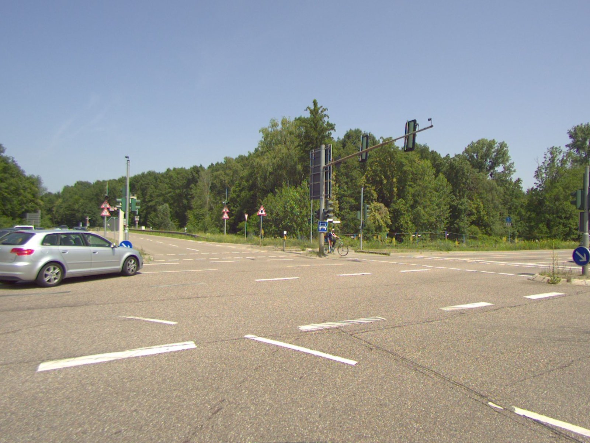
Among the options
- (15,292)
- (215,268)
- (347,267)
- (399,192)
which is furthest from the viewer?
(399,192)

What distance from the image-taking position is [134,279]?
10.2 metres

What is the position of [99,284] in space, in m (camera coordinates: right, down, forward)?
(-4.88, 1.51, 9.06)

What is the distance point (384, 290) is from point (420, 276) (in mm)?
3306

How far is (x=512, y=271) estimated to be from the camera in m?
13.1

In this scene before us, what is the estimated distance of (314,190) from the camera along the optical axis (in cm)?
2315

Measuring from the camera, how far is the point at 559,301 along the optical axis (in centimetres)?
743

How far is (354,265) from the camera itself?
15.0 m

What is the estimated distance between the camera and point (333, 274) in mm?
11707

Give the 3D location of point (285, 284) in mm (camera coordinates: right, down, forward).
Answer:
(-234, 1579, 9438)

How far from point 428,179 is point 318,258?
53773mm

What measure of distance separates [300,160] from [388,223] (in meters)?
18.7

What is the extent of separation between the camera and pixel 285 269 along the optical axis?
42.9ft

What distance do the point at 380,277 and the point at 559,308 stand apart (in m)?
4.69

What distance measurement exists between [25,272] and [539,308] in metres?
11.1

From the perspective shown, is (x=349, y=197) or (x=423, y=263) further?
(x=349, y=197)

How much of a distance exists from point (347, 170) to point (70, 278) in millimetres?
62460

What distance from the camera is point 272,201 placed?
1773 inches

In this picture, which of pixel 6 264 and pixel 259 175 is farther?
pixel 259 175

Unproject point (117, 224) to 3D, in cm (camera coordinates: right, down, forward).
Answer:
(-1115, 18, 2284)

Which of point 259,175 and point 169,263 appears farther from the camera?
point 259,175

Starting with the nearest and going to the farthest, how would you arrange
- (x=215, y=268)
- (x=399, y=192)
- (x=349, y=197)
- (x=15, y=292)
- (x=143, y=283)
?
(x=15, y=292) < (x=143, y=283) < (x=215, y=268) < (x=399, y=192) < (x=349, y=197)

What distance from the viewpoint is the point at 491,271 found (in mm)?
12731
